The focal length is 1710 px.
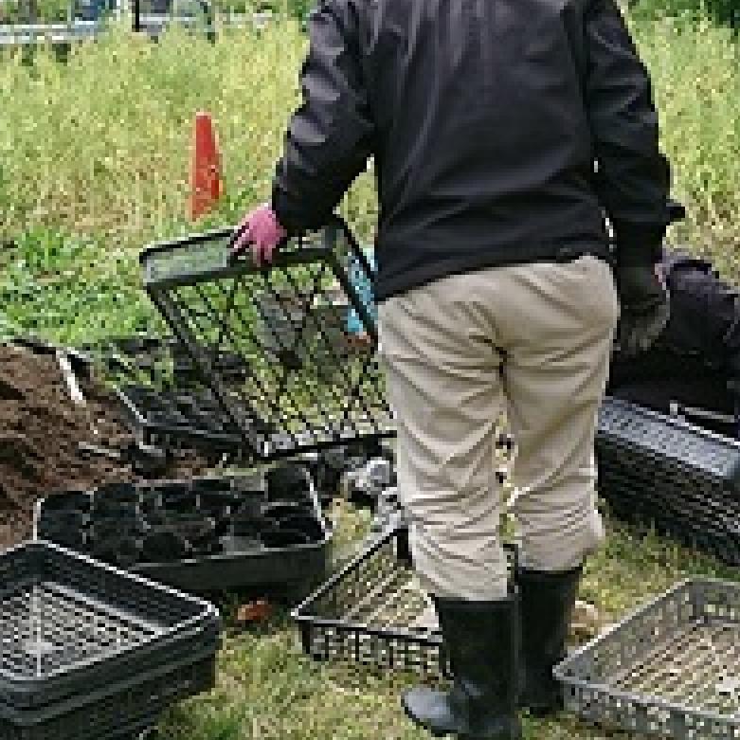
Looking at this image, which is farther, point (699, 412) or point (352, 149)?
point (699, 412)

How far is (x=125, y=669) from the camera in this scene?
11.8ft

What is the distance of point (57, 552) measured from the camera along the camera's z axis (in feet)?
13.7

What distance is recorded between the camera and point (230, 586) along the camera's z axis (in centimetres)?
441

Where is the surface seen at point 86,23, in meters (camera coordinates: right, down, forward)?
(-2.20, -2.69, 13.29)

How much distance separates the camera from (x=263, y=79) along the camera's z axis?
10.3 m

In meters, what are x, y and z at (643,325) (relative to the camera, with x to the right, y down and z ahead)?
(0.64, -0.10, 3.97)

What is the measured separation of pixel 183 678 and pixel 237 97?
6.66 meters

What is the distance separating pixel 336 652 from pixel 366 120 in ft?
4.58

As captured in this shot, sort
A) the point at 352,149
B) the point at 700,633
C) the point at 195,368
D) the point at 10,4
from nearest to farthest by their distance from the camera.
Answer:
the point at 352,149
the point at 700,633
the point at 195,368
the point at 10,4

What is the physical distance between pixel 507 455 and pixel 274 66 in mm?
5410

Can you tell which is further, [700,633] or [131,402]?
[131,402]

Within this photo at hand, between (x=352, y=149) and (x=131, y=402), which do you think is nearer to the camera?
(x=352, y=149)

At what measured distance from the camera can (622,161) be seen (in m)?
3.60

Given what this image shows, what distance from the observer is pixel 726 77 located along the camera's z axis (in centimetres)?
1050

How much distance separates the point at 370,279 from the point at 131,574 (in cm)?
116

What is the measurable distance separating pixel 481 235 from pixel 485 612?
2.72 feet

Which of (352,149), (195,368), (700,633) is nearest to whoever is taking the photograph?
(352,149)

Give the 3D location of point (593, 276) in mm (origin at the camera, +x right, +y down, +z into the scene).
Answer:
(473, -198, 3612)

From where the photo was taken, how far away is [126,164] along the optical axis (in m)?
9.31

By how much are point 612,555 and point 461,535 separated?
4.38 ft

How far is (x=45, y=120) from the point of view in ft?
30.9

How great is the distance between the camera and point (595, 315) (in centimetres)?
363
